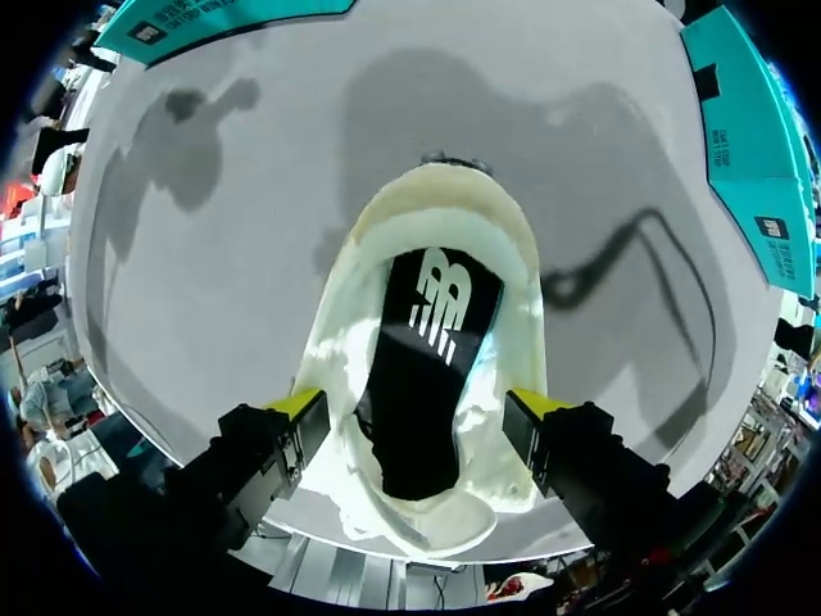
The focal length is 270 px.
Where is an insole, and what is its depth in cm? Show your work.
Pixel: (452, 308)
Edge pixels: (374, 361), (465, 383)
Span in the image = sqrt((465 - 374)^2 + (383 - 361)^2) = 94 px
Real span: about 5.0 cm
Depth = focal length * real span / span in the image = 270 * 5.0 / 94 = 14.4 cm
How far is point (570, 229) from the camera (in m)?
0.168
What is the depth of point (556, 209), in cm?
16.6
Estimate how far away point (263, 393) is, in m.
0.205
